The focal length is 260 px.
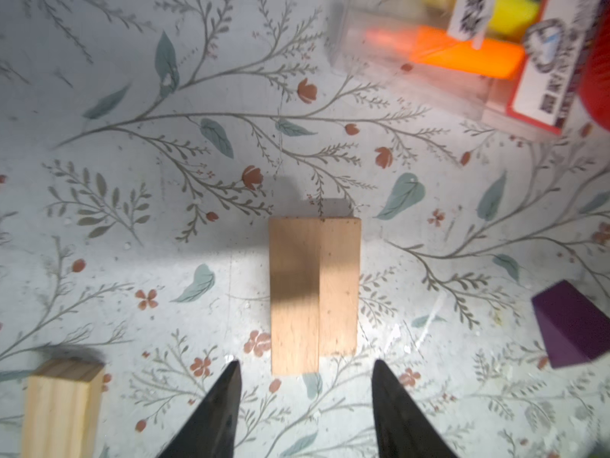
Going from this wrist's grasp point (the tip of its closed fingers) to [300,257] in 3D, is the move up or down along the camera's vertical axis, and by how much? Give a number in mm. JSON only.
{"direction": "up", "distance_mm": 38}

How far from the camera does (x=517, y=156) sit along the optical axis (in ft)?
0.532

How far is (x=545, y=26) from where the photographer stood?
0.135 metres

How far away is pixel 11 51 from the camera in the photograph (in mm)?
124

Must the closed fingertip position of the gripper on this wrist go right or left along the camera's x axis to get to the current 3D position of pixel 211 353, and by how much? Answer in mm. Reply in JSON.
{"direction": "left", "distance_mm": 56}

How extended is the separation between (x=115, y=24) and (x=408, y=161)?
16.8 centimetres

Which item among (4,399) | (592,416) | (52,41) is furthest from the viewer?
(592,416)

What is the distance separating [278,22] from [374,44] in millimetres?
51

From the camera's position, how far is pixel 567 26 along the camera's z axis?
136mm

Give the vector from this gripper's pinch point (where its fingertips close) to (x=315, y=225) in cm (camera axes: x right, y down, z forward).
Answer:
(0.5, -5.3, 3.0)

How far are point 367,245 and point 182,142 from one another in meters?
0.118

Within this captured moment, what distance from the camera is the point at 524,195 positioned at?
166mm

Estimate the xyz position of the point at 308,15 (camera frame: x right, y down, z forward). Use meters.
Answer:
(0.002, -0.106, 0.137)

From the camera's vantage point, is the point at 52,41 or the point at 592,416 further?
the point at 592,416

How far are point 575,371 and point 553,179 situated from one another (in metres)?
0.137

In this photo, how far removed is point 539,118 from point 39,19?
0.259 metres

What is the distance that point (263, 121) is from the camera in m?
0.142

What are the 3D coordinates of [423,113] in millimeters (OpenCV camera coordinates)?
(70, -63, 152)

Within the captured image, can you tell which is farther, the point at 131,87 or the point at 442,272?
the point at 442,272

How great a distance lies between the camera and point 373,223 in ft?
0.515

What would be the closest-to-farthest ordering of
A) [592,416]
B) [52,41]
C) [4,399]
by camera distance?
[52,41], [4,399], [592,416]

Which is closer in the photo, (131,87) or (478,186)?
(131,87)

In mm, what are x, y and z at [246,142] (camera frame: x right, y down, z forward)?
(-32, -44, 142)

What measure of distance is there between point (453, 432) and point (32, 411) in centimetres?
25.9

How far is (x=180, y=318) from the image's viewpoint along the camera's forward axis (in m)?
0.151

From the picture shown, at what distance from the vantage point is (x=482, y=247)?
168 mm

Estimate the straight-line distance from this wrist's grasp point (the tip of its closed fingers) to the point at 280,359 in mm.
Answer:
40
